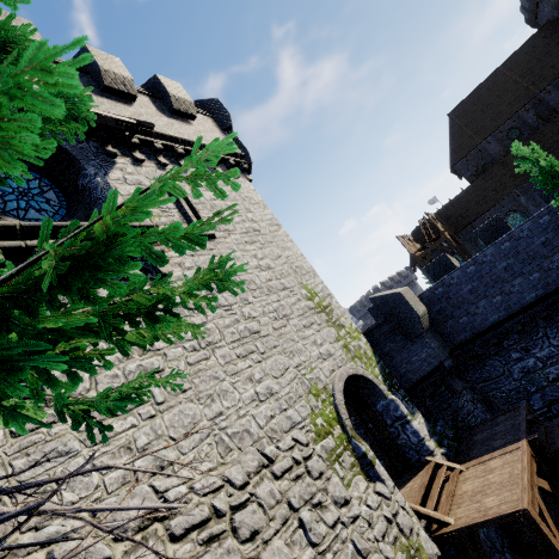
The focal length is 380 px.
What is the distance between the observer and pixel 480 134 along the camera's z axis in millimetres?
39609

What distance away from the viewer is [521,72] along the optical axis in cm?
3856

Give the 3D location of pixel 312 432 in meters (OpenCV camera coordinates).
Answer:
(0.78, 3.80, 9.65)

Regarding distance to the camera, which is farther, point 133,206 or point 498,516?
point 498,516

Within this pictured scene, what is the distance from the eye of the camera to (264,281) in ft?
41.1

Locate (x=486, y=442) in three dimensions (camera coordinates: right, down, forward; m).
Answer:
(6.57, 5.19, 12.71)

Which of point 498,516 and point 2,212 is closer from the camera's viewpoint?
point 2,212

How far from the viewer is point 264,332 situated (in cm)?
1083

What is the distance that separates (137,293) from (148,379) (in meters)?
1.39

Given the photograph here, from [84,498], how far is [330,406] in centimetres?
680

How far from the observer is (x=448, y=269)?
2037 cm

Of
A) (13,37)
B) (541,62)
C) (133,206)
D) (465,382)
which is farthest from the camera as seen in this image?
(541,62)

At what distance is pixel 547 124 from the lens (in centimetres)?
3560

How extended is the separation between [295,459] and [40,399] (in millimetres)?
7254

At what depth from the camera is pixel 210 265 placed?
7.24ft

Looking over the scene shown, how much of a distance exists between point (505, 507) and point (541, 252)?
9.50 meters

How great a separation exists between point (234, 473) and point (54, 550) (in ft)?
10.2

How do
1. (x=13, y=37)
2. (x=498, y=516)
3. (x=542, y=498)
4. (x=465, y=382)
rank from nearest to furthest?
1. (x=13, y=37)
2. (x=498, y=516)
3. (x=542, y=498)
4. (x=465, y=382)

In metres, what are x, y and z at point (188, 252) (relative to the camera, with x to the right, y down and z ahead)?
(-2.62, -0.78, 10.70)

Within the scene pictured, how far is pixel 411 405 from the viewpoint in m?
14.1

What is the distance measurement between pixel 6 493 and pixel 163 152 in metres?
13.0

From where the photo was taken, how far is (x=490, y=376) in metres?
16.5

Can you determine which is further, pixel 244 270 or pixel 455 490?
pixel 455 490
